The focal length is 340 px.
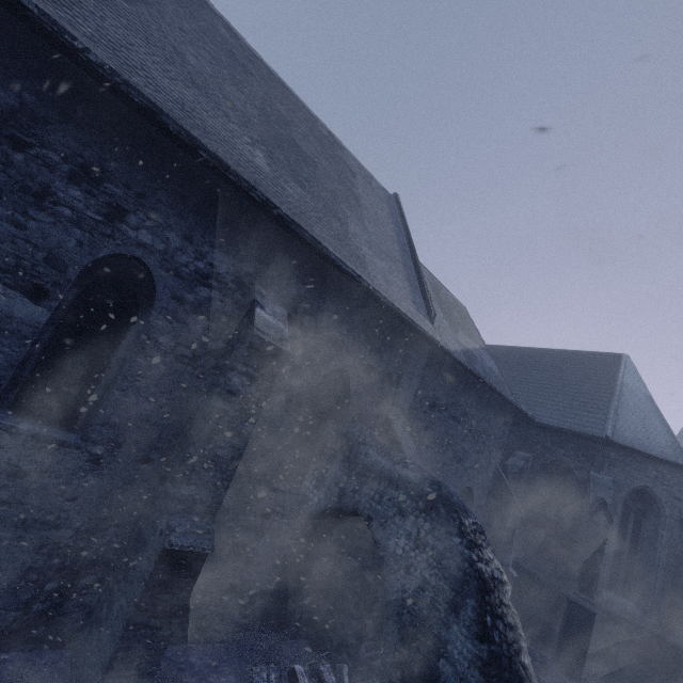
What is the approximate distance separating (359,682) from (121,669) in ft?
14.4

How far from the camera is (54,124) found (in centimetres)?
445

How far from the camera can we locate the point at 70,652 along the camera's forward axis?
4.74 metres

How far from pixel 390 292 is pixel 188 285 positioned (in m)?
4.49

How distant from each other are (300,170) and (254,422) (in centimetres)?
602

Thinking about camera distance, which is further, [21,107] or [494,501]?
[494,501]

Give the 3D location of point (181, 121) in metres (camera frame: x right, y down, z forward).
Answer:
(-2.46, -3.40, 5.27)

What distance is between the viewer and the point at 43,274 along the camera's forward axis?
175 inches

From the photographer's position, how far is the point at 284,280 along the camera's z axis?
6.51m

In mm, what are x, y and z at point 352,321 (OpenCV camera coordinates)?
(248, -436, 7543)

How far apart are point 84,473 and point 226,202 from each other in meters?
4.64

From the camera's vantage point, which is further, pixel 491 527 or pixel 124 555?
pixel 491 527

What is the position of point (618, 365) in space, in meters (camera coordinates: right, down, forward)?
(12.33, 1.07, 15.20)

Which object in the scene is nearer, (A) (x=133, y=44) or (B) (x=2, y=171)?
(B) (x=2, y=171)

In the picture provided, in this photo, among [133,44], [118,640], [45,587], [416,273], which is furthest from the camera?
[416,273]

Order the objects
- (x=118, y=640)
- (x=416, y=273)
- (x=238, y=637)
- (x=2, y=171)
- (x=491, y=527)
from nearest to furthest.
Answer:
(x=118, y=640)
(x=2, y=171)
(x=238, y=637)
(x=416, y=273)
(x=491, y=527)

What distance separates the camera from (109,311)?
5.20 m

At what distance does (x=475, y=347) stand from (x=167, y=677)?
39.6 ft

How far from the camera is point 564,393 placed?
14938mm

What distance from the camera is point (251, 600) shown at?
6.38 meters

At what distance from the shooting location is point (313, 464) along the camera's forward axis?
290 inches

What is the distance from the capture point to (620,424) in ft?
41.7

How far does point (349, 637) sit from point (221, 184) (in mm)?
8570
